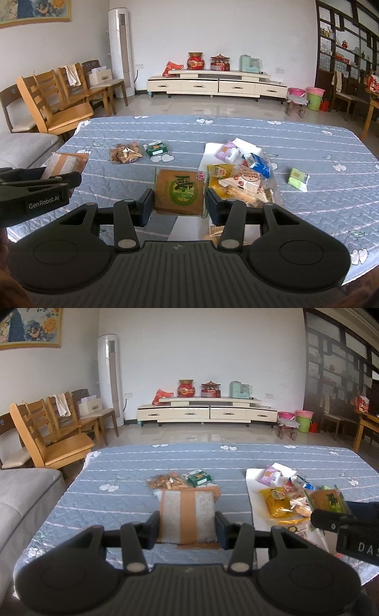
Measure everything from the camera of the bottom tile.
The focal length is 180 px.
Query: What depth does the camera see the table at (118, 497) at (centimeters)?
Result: 42.1 cm
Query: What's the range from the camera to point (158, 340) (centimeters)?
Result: 215.0 cm
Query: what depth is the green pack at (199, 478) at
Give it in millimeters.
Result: 454 mm
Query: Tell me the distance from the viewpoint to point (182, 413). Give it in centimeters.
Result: 253.7 cm
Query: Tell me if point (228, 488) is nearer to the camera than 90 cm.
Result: Yes
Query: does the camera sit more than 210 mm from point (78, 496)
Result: Yes
